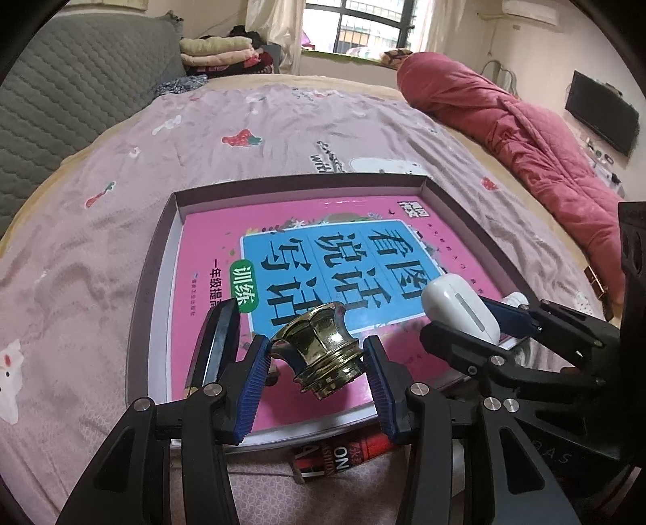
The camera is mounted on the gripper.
Q: How far off is the bed at pixel column 283, row 121 from whoever took this picture in m? Return JSON.
A: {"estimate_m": 0.440}
Q: Distance from camera to the spot at pixel column 273, row 149: does it exceed 0.7 m? Return JSON.
A: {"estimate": false}
Q: Determine whether the spot at pixel column 298, row 330 is positioned at a distance of less than 0.05 m from the camera. Return JSON.
A: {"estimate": false}
Q: Under 0.2 m from the camera, the spot at pixel column 284, row 211? Return JSON.
A: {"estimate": false}
Q: How far from the camera would you say the spot at pixel column 409, row 136 is in m? Return JSON.
A: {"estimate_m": 0.455}
